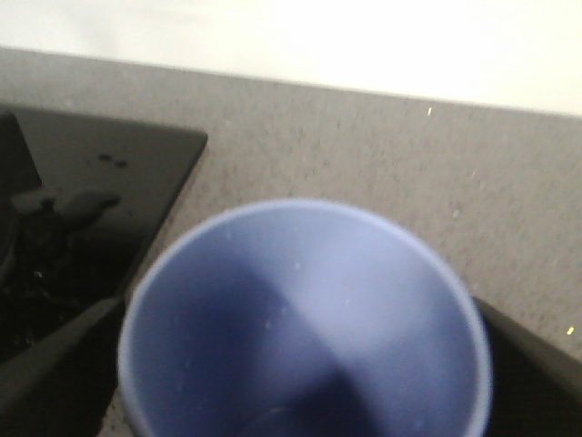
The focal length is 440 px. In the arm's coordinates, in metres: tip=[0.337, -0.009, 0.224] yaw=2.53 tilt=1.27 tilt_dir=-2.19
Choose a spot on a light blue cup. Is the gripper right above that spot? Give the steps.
Light blue cup: at (306, 319)
Going straight down, the gripper lands at: (297, 337)
Gap right in the picture ≈ 0.003 m
Gap up in the picture ≈ 0.003 m
Picture right, in the arm's axes = (cos(yaw), sin(yaw)) = (cos(2.53), sin(2.53)) = (-0.819, 0.574)
Picture up, in the arm's axes = (-sin(yaw), cos(yaw)) = (-0.574, -0.819)
Move = gap right × picture right + gap up × picture up = 0.003 × (-0.819, 0.574) + 0.003 × (-0.574, -0.819) = (-0.004, -0.001) m
Target = tip + move = (0.337, -0.009) + (-0.004, -0.001) = (0.333, -0.010) m
Distance to move = √((-0.004)² + (-0.001)²) = 0.004 m
Lined up (within 0.02 m)? 0.004 < 0.02, so yes
